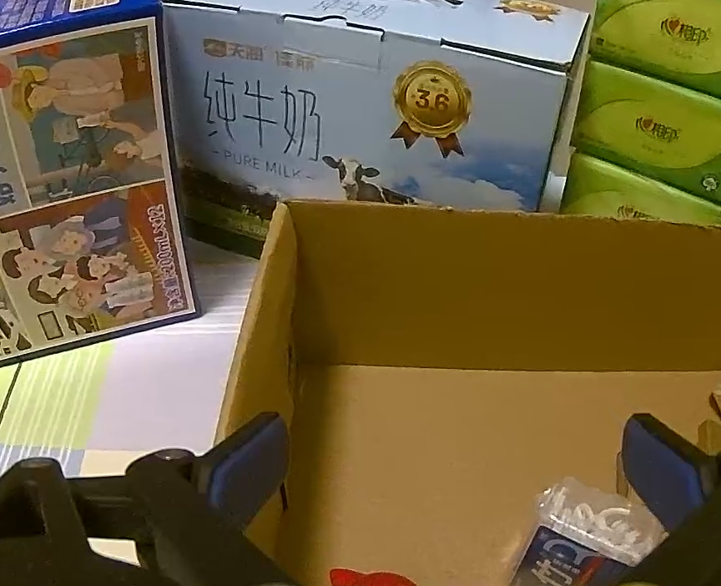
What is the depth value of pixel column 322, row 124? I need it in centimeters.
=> 37.1
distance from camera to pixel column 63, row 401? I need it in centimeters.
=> 37.3
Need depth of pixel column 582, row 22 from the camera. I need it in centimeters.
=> 34.4
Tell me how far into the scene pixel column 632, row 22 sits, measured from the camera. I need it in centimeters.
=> 36.5
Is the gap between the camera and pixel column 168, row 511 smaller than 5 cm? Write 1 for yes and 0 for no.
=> 0
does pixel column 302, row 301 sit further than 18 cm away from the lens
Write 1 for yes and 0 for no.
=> 1
